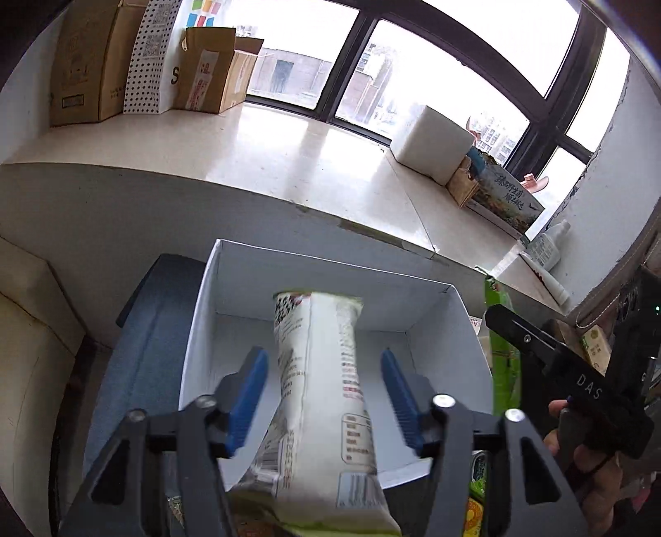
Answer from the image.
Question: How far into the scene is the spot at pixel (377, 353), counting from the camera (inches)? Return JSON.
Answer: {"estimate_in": 13.3}

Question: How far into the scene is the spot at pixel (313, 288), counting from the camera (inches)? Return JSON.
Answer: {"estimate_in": 10.8}

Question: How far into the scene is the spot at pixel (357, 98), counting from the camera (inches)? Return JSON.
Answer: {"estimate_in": 24.7}

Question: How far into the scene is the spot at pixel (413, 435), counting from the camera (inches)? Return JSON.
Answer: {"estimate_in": 2.8}

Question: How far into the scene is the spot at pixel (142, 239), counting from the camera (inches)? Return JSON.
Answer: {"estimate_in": 11.8}

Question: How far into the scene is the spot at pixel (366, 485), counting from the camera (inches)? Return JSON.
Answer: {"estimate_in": 2.8}

